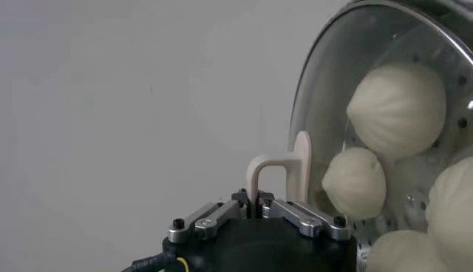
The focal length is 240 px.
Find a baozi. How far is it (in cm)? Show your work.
Pixel: (396, 109)
Opposite edges: (380, 67), (420, 151)
Size in the image = √((420 − 380)² + (151 − 67)²) = 93 px
Physical size ≈ 7.6 cm
Depth = focal length × physical size ÷ size in the image = 240 × 7.6 ÷ 93 = 19.6 cm
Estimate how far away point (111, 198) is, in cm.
51.9
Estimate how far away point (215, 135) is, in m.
0.503
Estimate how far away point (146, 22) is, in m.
0.477
